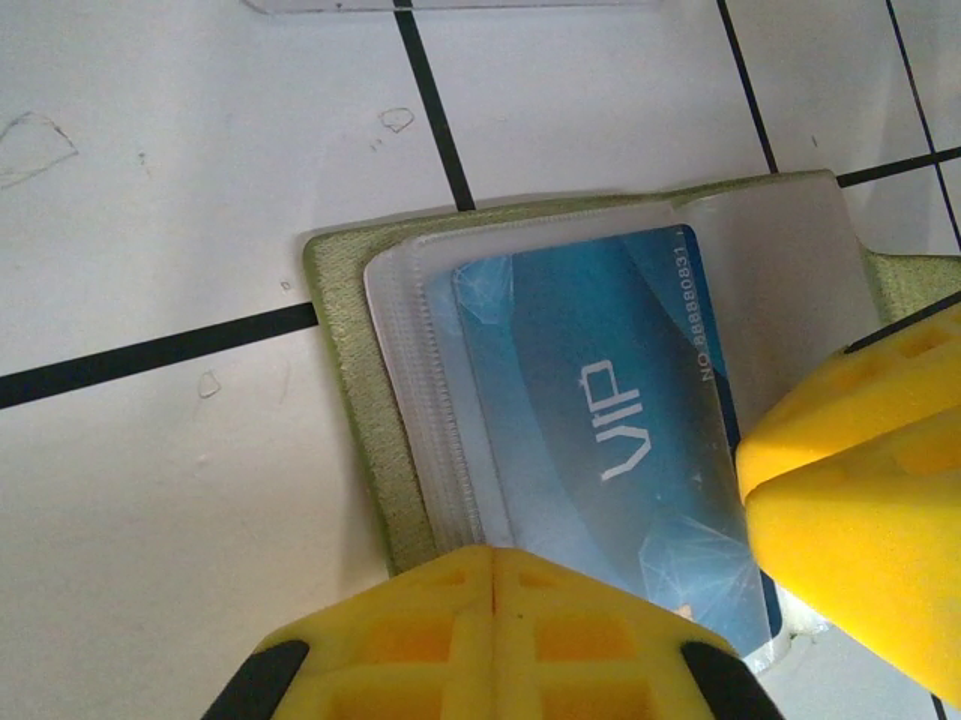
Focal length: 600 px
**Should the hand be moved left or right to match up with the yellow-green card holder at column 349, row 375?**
left

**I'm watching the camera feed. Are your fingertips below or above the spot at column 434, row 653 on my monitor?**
above

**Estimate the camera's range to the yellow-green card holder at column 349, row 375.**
0.09 m

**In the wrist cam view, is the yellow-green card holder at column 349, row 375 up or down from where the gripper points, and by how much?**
0.03 m up

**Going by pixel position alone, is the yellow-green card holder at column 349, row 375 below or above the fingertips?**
above

